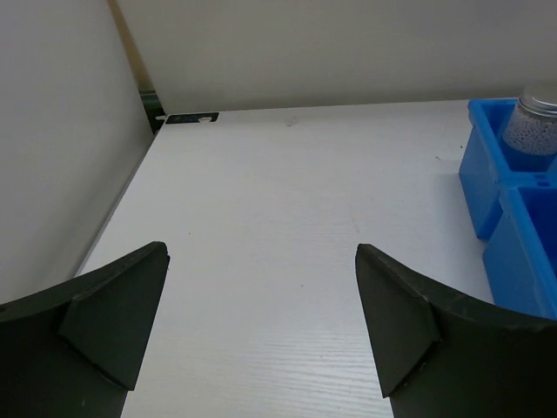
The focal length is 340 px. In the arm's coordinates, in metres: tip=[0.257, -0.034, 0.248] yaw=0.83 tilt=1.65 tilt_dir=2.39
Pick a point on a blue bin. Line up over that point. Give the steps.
Blue bin: at (520, 250)
Where the gripper would land: (290, 406)
Gap right in the picture: about 0.212 m
Gap up in the picture: about 0.094 m
Picture right, in the arm's axes = (cos(yaw), sin(yaw)) = (cos(0.83), sin(0.83)) = (0.675, 0.738)
Picture up, in the arm's axes = (-sin(yaw), cos(yaw)) = (-0.738, 0.675)
Move = gap right * picture right + gap up * picture up = 0.212 * (0.675, 0.738) + 0.094 * (-0.738, 0.675) = (0.074, 0.220) m
Goal = tip + move = (0.257, -0.034) + (0.074, 0.220) = (0.331, 0.186) m
Length of the move = sqrt(0.074^2 + 0.220^2) = 0.232 m
Lined up to begin with (within 0.02 m)? 0.232 >= 0.02, so no
